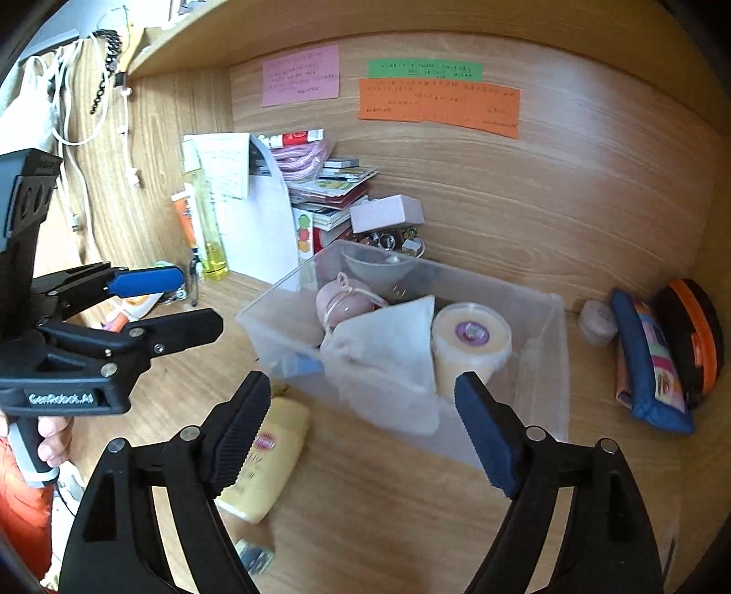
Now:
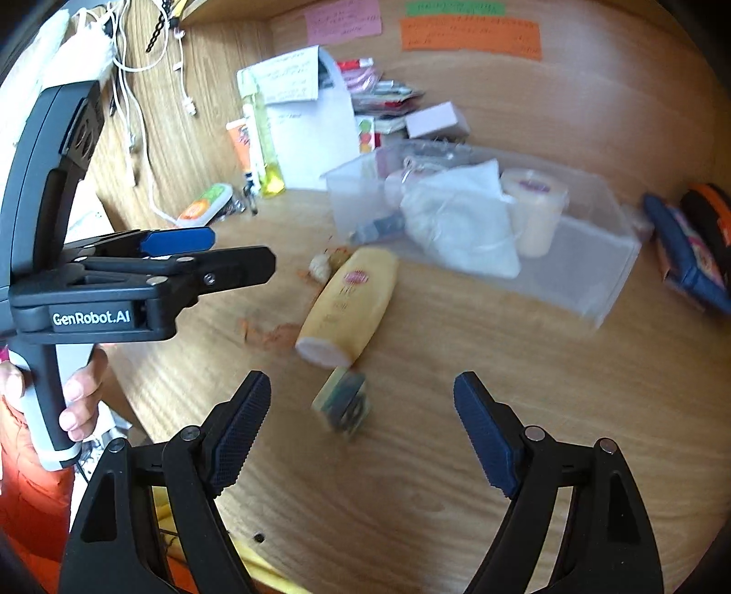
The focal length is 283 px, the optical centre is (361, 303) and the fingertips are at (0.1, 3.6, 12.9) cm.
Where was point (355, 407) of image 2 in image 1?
[257, 565]
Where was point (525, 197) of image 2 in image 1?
[455, 355]
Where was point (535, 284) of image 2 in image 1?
[451, 442]
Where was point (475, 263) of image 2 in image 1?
[390, 421]
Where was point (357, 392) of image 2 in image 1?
[258, 557]
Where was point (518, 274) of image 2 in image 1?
[435, 431]
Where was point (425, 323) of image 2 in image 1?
[330, 484]
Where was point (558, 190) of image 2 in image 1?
[496, 344]
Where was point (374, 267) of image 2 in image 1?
[283, 430]
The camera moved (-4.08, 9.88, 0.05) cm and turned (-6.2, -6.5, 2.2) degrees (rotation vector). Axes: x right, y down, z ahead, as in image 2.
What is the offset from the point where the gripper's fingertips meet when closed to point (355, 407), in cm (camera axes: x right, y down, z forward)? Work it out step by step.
Same point in image 1: (257, 565)
Lens distortion: too large to triangulate
Depth ≈ 13.0 cm
Right of the camera ≈ -0.3 cm
Down from the camera ≈ 5.0 cm
Offset = (right, down, depth) − fingertips = (-0.3, 5.0, 13.0) − (0.1, 3.6, 12.9) = (-0.4, 1.4, 0.1) cm
If I closed now, would that point be between the fingertips? maybe
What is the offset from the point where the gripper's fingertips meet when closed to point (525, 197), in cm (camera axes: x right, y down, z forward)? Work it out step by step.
Same point in image 1: (455, 355)
Lens distortion: too large to triangulate
Depth ≈ 18.6 cm
Right of the camera ≈ 13.1 cm
Down from the camera ≈ -8.5 cm
Offset = (right, down, depth) − fingertips = (13.1, -8.5, 18.6) − (0.1, 3.6, 12.9) = (13.0, -12.1, 5.7) cm
If I closed now, would that point be between the fingertips? no
